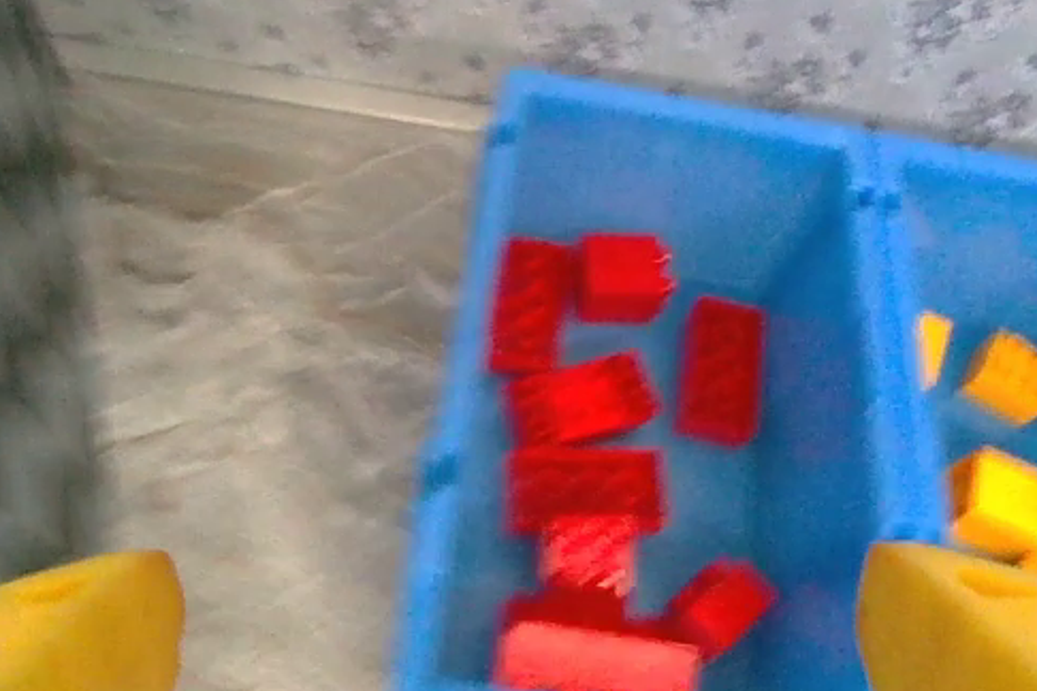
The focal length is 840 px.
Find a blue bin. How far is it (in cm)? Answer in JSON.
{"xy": [764, 205], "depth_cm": 36.9}
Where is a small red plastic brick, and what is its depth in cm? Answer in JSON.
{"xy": [722, 342], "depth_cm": 38.9}
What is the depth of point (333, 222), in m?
0.430
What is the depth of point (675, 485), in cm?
37.0
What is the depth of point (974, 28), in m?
0.419
